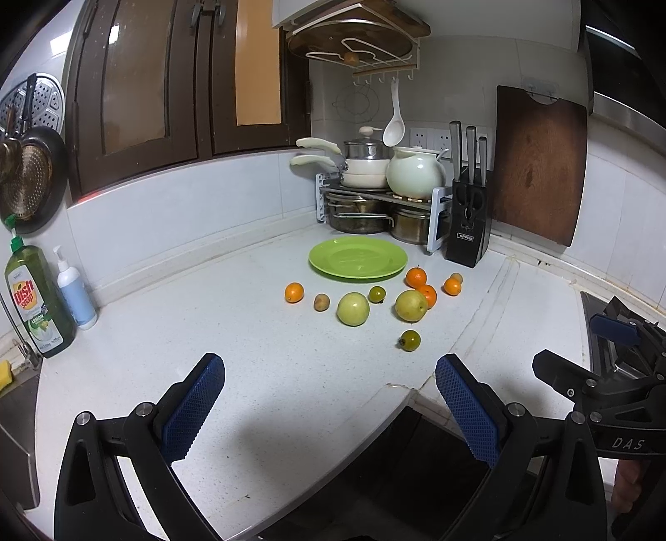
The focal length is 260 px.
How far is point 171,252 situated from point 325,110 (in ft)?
2.124

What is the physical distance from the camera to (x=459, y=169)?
1.536 ft

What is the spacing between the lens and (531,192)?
0.485m

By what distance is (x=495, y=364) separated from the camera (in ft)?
0.967

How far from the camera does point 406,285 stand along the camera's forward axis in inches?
19.33

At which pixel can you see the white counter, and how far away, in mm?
(233, 358), 328 mm

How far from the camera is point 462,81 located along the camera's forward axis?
1.619ft

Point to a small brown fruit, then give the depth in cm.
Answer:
(321, 302), 41.8 cm

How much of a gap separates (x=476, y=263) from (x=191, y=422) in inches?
25.72

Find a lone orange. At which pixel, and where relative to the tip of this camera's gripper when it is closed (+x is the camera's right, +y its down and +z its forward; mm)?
(294, 291), offset (-63, -17, 309)

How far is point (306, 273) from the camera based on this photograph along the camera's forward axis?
1.785ft

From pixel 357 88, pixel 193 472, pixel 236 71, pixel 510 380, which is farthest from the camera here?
pixel 357 88

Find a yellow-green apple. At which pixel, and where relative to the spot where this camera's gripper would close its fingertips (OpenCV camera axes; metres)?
[411, 305], offset (0.121, 0.001, 0.240)

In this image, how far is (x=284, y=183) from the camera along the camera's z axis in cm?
72.5

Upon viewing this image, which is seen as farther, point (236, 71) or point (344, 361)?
point (236, 71)

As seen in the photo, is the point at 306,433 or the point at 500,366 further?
the point at 500,366

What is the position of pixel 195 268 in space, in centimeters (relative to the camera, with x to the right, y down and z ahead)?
(-34.0, -3.4, 58.2)

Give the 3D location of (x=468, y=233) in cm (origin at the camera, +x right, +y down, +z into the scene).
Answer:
(32.4, -11.4, 53.3)

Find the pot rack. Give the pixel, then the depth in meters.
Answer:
(416, 202), 0.584 meters

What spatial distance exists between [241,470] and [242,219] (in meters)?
0.624

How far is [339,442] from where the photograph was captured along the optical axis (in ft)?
0.731

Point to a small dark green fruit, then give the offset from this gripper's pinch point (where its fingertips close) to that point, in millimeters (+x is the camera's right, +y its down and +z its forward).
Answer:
[377,294], offset (80, -14, 301)

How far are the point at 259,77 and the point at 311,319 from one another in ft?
2.447
